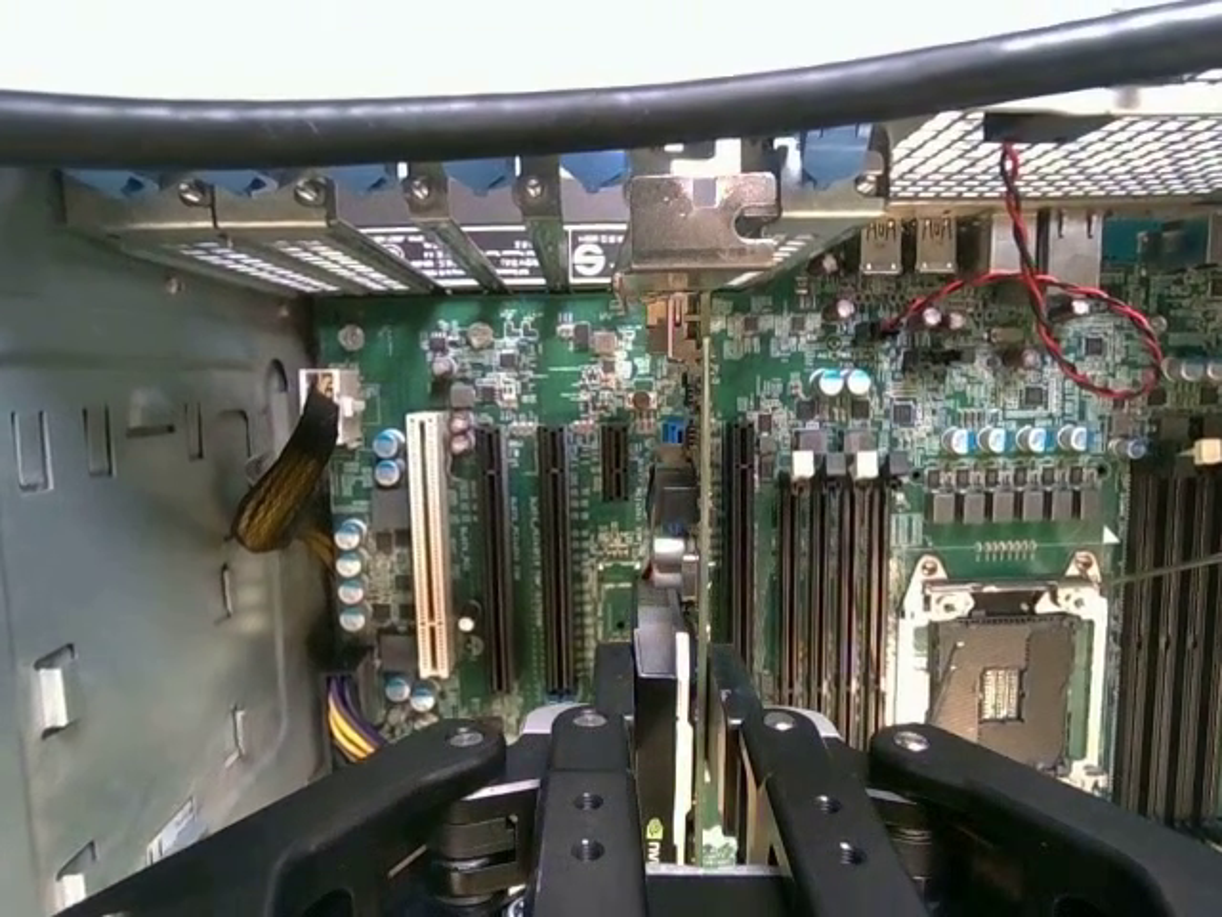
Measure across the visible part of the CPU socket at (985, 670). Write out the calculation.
Actual span ~ 7.8 cm
Opposite edges: (894, 670), (1104, 672)
Span in the image = sqrt((1104 - 894)**2 + (672 - 670)**2) = 210 px
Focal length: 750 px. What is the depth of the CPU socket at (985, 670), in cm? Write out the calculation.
Depth = focal length * actual span / span in the image = 750 * 7.8 / 210 = 27.9 cm
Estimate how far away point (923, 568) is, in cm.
25.9
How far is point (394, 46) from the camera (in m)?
0.091
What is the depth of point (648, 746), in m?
0.138
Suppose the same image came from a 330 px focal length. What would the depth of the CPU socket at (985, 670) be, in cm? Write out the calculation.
Depth = focal length * actual span / span in the image = 330 * 7.8 / 210 = 12.3 cm
